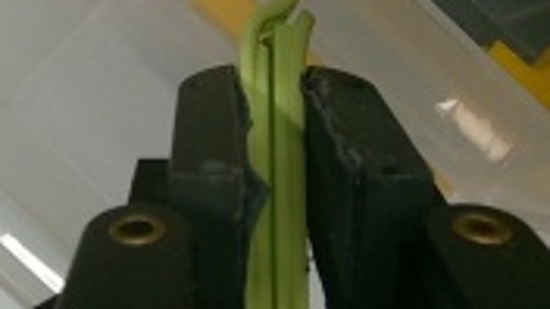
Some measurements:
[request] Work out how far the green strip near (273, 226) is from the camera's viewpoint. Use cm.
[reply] Depth: 9.2 centimetres.
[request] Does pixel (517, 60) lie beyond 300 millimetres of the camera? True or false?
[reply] False.
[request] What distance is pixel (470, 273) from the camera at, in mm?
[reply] That's 65 millimetres.
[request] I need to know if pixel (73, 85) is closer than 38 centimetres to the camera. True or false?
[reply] True.
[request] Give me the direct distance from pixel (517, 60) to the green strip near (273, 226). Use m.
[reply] The distance is about 0.139 metres.
